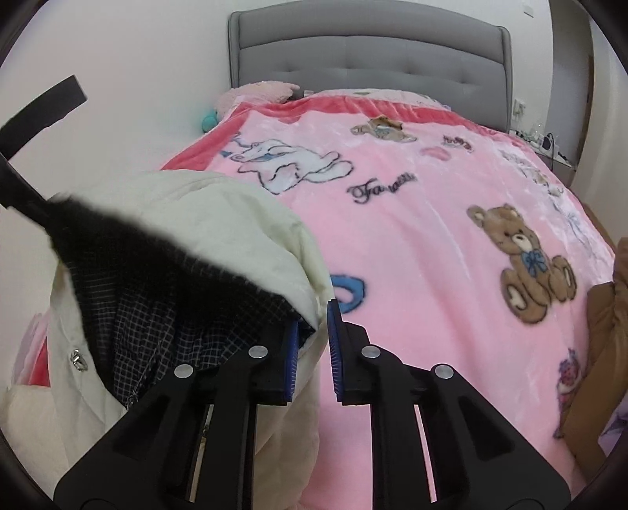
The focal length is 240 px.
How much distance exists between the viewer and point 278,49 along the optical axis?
0.918 meters

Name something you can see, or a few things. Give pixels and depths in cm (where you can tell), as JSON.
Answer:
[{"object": "cream jacket", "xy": [220, 220]}, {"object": "bed", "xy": [432, 243], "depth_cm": 28.1}]

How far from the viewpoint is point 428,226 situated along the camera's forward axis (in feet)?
1.006

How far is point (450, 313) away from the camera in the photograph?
0.210m

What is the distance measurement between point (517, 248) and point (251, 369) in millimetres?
370

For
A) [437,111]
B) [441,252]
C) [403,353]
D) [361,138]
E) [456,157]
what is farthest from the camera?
[437,111]

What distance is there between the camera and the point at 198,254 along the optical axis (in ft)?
0.331

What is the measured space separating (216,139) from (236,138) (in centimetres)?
6.1

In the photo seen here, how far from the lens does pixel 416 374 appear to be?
6.7 cm

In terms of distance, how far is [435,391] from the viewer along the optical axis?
5.6cm

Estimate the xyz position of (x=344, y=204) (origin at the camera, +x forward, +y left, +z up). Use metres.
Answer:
(0.353, -0.047, 0.066)

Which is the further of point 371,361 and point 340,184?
point 340,184

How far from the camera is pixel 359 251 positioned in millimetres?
279

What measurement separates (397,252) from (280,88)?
38.50 inches

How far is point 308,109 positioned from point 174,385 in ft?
2.846

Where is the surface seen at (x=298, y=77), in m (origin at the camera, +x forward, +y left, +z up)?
(0.982, 0.074, 0.850)

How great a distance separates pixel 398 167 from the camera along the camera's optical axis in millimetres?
439

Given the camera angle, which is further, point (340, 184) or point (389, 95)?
point (389, 95)
